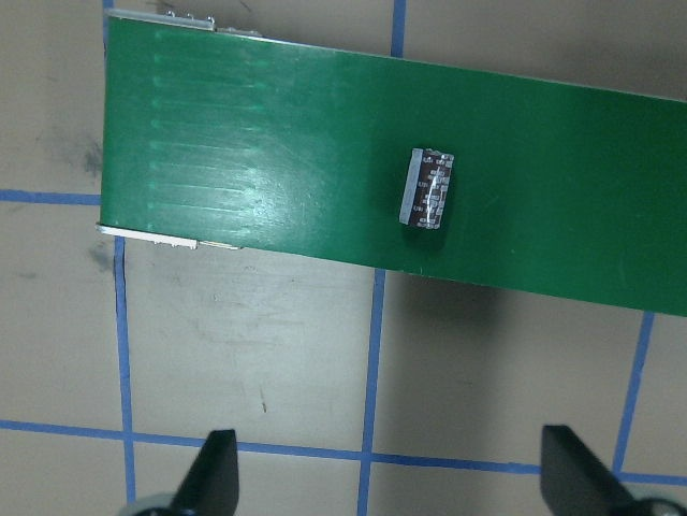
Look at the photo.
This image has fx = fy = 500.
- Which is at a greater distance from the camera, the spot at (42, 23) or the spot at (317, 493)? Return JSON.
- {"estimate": "spot at (317, 493)"}
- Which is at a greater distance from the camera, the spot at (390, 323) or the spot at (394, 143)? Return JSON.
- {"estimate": "spot at (390, 323)"}
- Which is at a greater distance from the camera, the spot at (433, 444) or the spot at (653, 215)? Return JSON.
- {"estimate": "spot at (433, 444)"}
